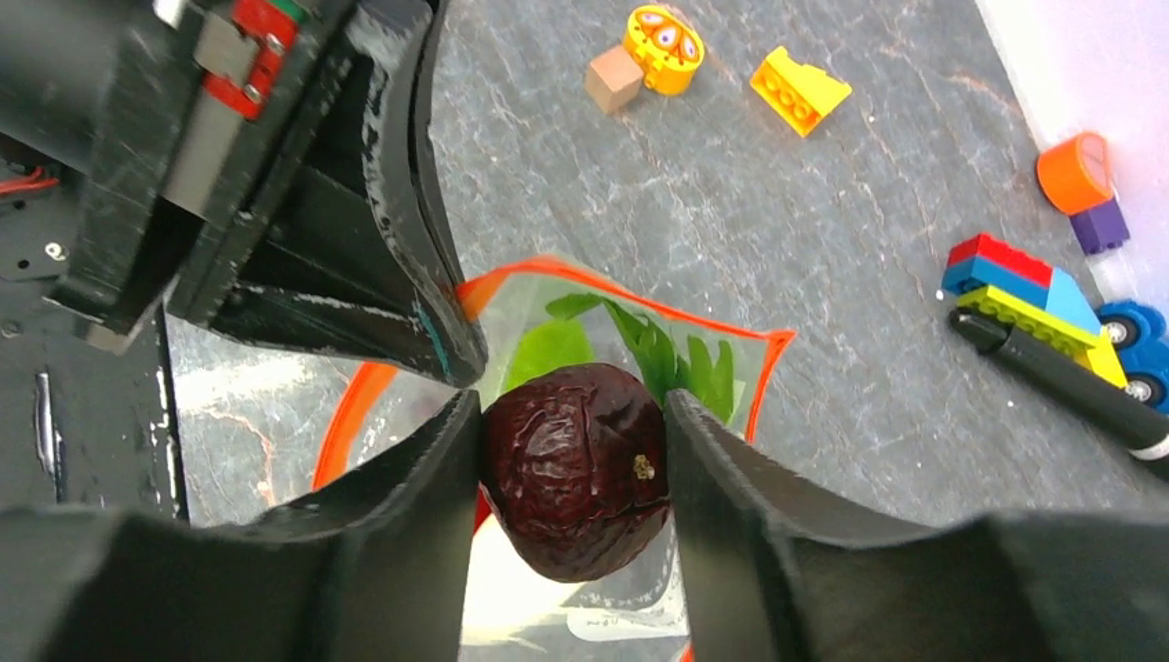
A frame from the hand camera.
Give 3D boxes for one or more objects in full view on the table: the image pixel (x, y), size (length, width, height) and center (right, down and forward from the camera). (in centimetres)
wooden cube: [614, 79], [3.5, 3.4, 3.0], [2.1, -18.6, 45.0] cm
yellow toy block: [1067, 338], [10.4, 1.7, 3.3], [33.8, -0.5, 45.7] cm
yellow toy block: [804, 95], [6.4, 3.4, 3.3], [16.9, -19.3, 47.4] cm

